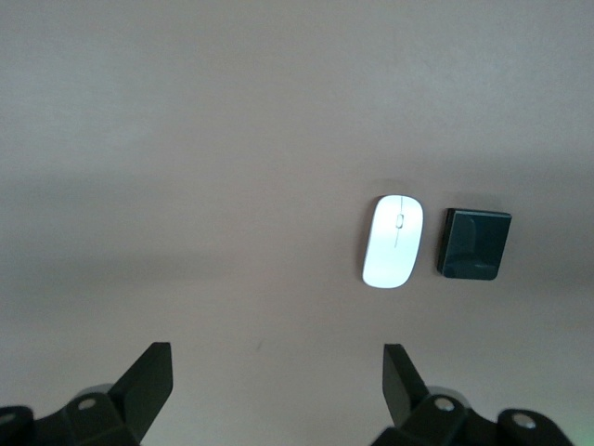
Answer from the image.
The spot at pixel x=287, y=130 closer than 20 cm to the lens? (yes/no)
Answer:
no
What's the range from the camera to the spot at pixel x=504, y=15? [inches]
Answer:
~15 in
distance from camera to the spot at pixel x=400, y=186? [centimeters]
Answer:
~41 cm
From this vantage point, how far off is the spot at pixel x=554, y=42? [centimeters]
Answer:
~39 cm
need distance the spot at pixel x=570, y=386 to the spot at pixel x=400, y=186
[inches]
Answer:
~16 in
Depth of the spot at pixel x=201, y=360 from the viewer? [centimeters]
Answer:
~45 cm
